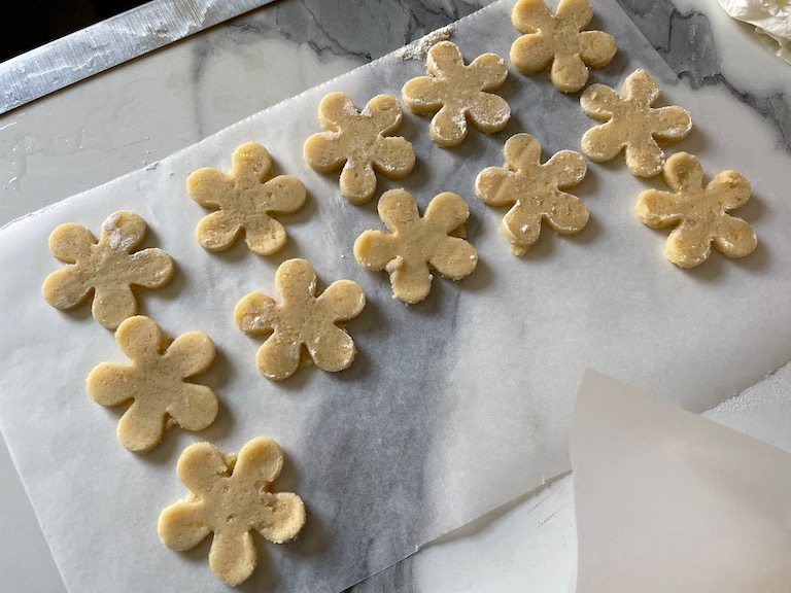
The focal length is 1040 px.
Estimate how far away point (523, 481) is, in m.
0.494
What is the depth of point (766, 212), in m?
0.547
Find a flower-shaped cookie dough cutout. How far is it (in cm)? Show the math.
Position in the image: (231, 506)
Edge pixels: (182, 551), (279, 446)
Size in the image = sqrt((279 - 182)^2 + (551 - 446)^2) = 143 px
True size: about 6.6 cm
Distance from the camera = focal length * true size / size in the image = 1040 * 6.6 / 143 = 48.0 cm
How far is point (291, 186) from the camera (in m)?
0.537
